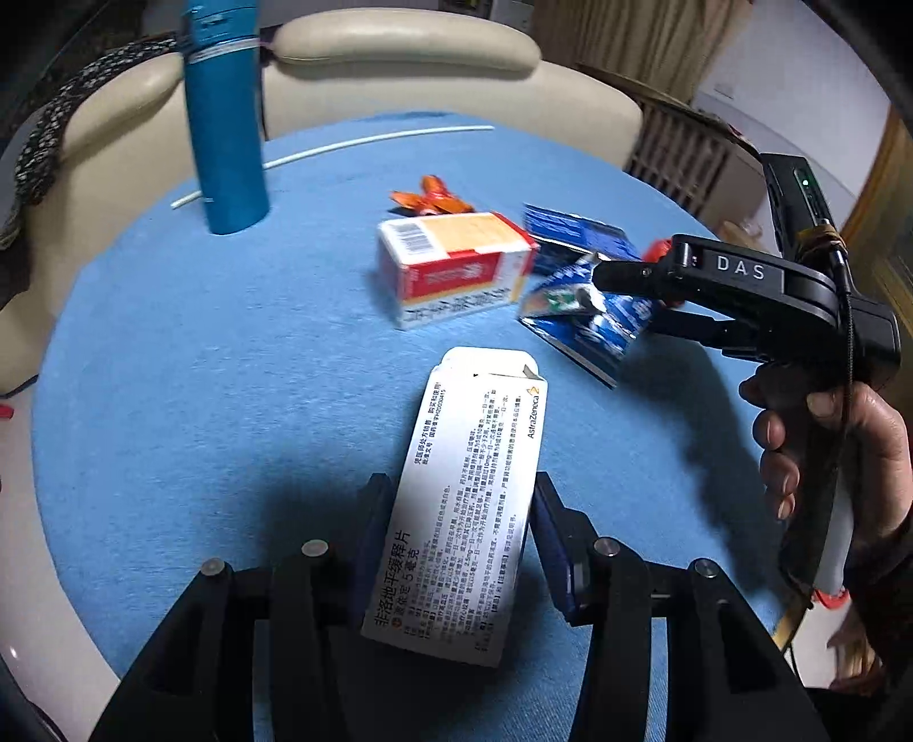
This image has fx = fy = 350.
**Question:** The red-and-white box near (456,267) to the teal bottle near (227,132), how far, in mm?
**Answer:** 227 millimetres

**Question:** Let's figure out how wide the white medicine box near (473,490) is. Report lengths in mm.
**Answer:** 43 millimetres

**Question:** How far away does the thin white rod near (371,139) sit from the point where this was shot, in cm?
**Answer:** 39 centimetres

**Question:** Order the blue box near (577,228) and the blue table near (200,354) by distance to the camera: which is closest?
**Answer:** the blue table

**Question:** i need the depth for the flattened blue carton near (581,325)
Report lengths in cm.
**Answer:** 19 centimetres

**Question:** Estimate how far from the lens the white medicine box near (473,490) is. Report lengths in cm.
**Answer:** 11 centimetres

